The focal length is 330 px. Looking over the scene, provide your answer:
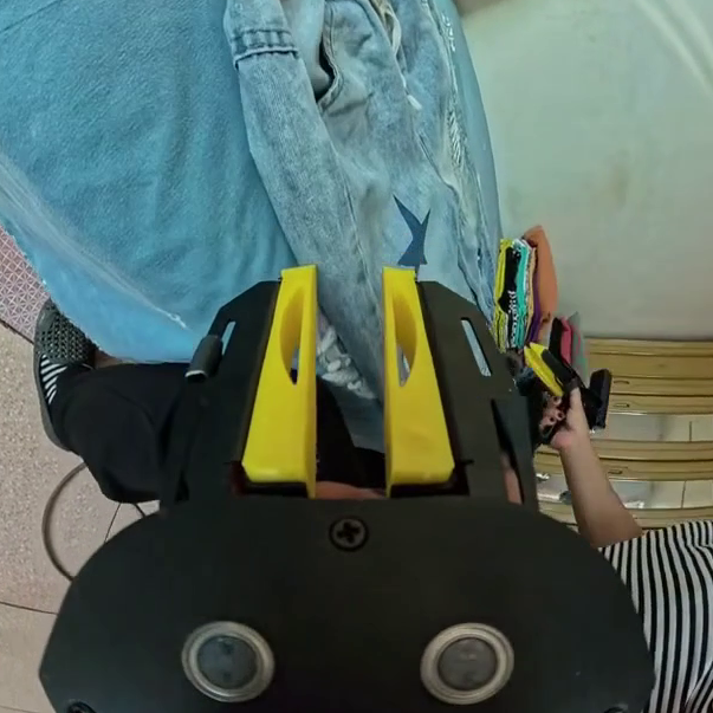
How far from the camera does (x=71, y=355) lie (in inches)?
21.09

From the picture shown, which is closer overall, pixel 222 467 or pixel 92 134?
pixel 222 467

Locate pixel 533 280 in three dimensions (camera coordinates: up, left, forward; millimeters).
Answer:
(307, -796, 1332)

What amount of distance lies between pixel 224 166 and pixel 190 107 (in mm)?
43

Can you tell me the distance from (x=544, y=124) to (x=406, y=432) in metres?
1.380

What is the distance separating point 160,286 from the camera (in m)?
0.187

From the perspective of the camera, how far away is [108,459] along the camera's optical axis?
0.350 meters

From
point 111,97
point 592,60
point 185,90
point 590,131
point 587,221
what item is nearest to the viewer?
point 111,97

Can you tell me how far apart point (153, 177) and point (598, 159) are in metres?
1.486

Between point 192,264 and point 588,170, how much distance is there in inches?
58.82

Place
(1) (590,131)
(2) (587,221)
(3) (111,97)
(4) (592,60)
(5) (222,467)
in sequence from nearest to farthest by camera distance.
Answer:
1. (5) (222,467)
2. (3) (111,97)
3. (4) (592,60)
4. (1) (590,131)
5. (2) (587,221)

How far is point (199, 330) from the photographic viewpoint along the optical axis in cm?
22.3

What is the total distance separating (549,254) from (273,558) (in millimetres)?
1684

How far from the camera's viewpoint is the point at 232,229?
0.192 metres

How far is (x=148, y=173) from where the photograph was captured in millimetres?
138

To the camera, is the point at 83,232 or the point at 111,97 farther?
the point at 83,232

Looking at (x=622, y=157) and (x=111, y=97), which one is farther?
(x=622, y=157)

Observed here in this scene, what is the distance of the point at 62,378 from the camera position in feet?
1.665

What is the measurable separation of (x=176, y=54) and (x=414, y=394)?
0.214 meters

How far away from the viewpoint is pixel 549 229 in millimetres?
1376

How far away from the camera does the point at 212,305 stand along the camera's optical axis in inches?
8.28

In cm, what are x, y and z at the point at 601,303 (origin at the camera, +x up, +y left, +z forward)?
(25.2, -151.3, 170.8)

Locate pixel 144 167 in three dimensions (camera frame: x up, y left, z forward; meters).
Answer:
(0.095, 0.115, 0.135)
